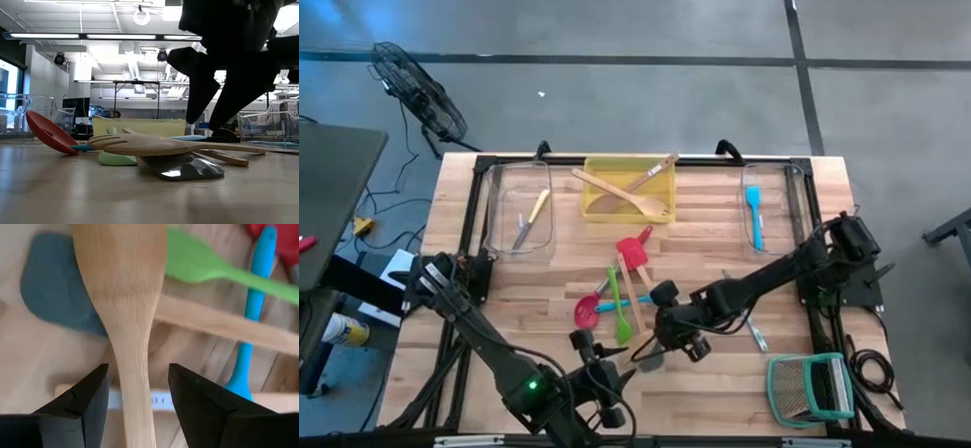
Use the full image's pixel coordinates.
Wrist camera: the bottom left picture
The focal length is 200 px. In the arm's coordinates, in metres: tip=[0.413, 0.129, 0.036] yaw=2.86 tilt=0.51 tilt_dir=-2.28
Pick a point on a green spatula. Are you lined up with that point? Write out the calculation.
Green spatula: at (200, 264)
Spot straight below the gripper: (131, 369)
Error right in the picture ≈ 0.056 m
Error up in the picture ≈ 0.080 m
Picture right, in the arm's axes = (cos(yaw), sin(yaw)) = (cos(2.86), sin(2.86)) = (-0.961, 0.278)
Picture up, in the arm's axes = (-sin(yaw), cos(yaw)) = (-0.278, -0.961)
Move = error right · picture right + error up · picture up = 0.056 · (-0.961, 0.278) + 0.080 · (-0.278, -0.961) = (-0.076, -0.061) m
Goal = tip + move = (0.413, 0.129) + (-0.076, -0.061) = (0.337, 0.068) m
Distance to move = √((-0.076)² + (-0.061)²) = 0.097 m
Lined up (within 0.02 m)? 0.097 ≥ 0.02, so no
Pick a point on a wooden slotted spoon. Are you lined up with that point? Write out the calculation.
Wooden slotted spoon: at (119, 280)
Spot straight below the gripper: (131, 369)
Error right in the picture ≈ -0.010 m
Error up in the picture ≈ 0.055 m
Picture right, in the arm's axes = (cos(yaw), sin(yaw)) = (cos(2.86), sin(2.86)) = (-0.961, 0.278)
Picture up, in the arm's axes = (-sin(yaw), cos(yaw)) = (-0.278, -0.961)
Move = error right · picture right + error up · picture up = -0.010 · (-0.961, 0.278) + 0.055 · (-0.278, -0.961) = (-0.006, -0.056) m
Goal = tip + move = (0.413, 0.129) + (-0.006, -0.056) = (0.407, 0.073) m
Distance to move = √((-0.006)² + (-0.056)²) = 0.056 m
Lined up (within 0.02 m)? 0.056 ≥ 0.02, so no
